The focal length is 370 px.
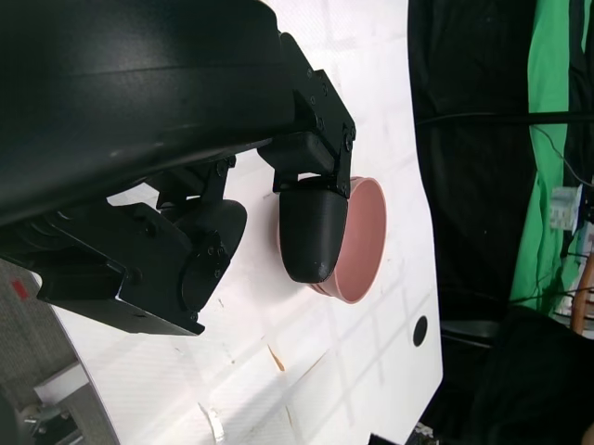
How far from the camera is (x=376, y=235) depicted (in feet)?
1.320

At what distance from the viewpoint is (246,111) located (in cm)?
8.2

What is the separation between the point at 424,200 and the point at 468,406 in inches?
22.98

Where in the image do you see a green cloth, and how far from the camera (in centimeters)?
[548, 74], 75.7 centimeters

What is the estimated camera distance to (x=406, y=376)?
667mm

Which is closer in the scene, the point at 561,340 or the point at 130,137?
the point at 130,137

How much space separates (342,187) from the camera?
0.453ft

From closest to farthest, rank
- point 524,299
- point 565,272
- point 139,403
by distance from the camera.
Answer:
point 139,403 → point 524,299 → point 565,272

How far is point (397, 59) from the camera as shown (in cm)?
51.6

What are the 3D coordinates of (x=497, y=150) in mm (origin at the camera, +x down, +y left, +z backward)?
(-167, -453, -845)

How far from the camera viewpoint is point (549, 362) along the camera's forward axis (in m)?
0.834

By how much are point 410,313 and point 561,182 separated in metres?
0.659

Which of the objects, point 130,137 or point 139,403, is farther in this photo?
point 139,403

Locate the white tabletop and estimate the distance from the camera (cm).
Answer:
(343, 370), 50.9 cm

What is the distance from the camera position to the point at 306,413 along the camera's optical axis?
18.00 inches

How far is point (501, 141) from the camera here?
834 mm

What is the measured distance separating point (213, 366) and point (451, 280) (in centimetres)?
88.7

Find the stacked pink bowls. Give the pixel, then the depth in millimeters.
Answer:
(366, 241), 406 millimeters

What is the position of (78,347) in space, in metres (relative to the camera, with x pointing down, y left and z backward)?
(0.086, 0.153, -0.250)

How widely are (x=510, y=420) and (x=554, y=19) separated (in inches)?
33.72
